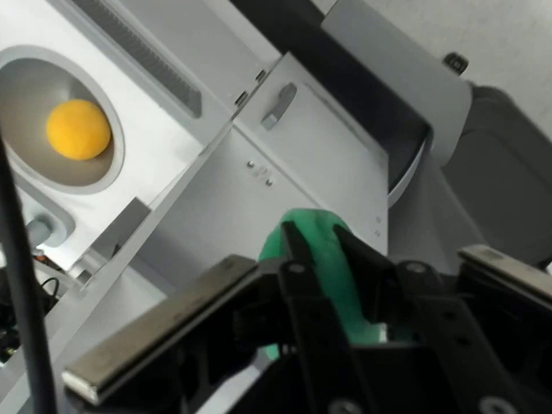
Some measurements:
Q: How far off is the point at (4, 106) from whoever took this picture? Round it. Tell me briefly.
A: The range from the camera to the point at (4, 106) is 17 inches.
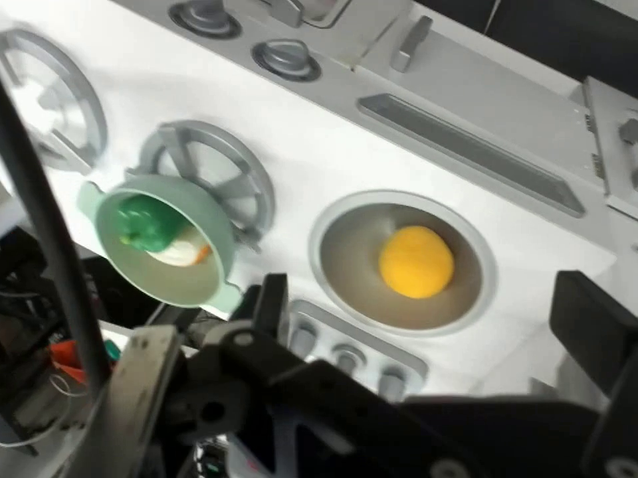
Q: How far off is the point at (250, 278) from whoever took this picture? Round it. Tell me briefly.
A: The range from the camera to the point at (250, 278) is 20 inches.
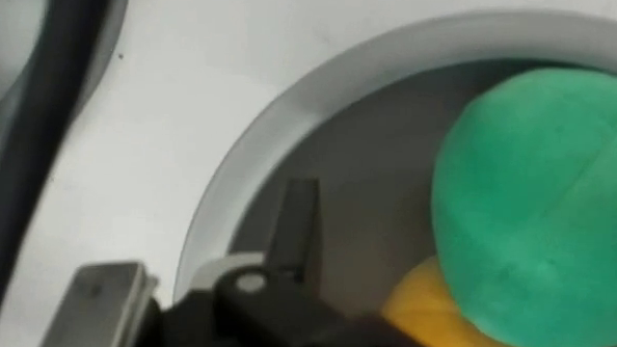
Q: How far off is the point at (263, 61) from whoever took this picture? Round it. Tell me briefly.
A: The range from the camera to the point at (263, 61) is 7 inches.
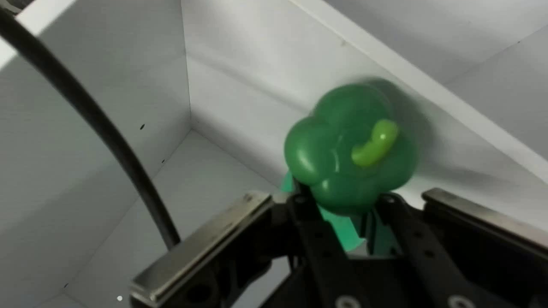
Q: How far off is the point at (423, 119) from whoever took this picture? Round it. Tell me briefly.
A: The range from the camera to the point at (423, 119) is 5 inches.
